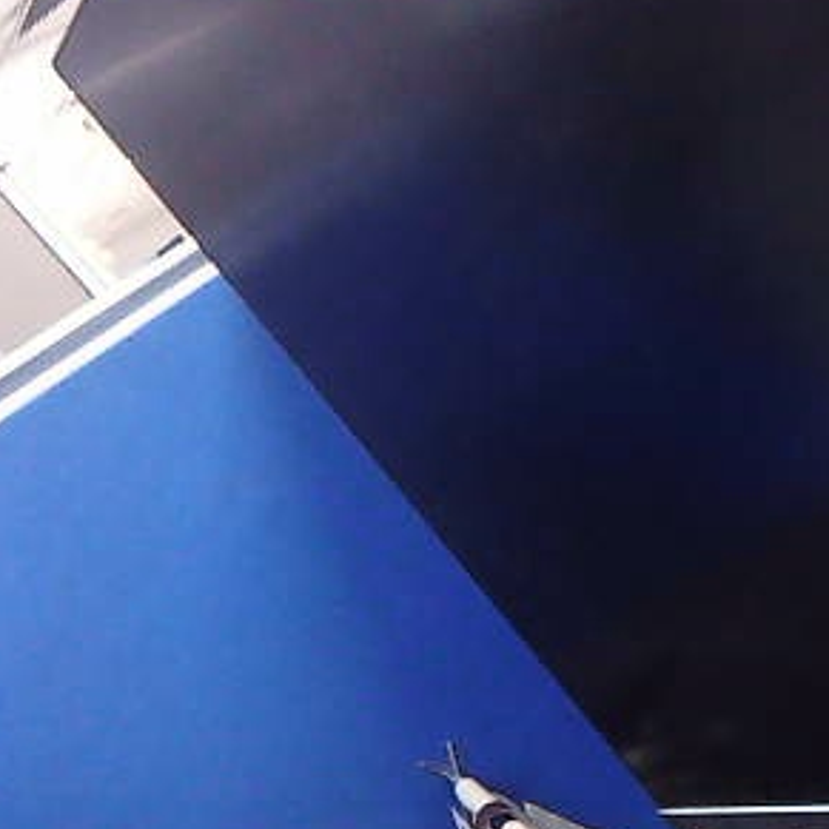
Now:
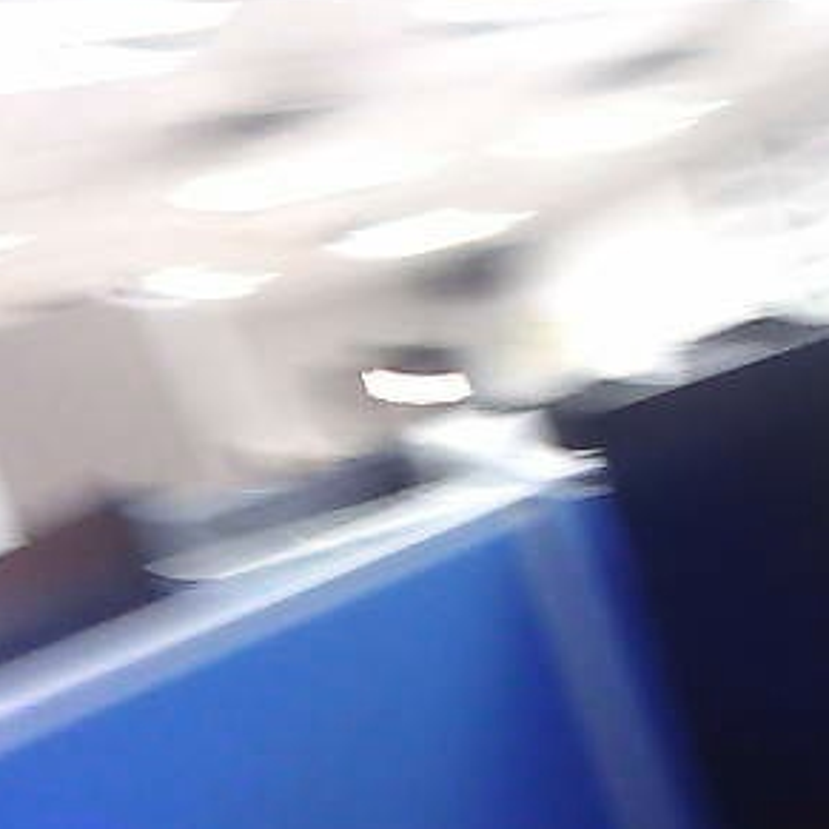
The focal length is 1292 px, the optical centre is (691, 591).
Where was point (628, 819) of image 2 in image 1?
hidden
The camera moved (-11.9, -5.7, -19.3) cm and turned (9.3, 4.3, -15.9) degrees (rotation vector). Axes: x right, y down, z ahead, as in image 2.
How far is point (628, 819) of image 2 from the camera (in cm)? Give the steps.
Same point in image 1: hidden, so can't triangulate
Depth ~ 96.4 cm
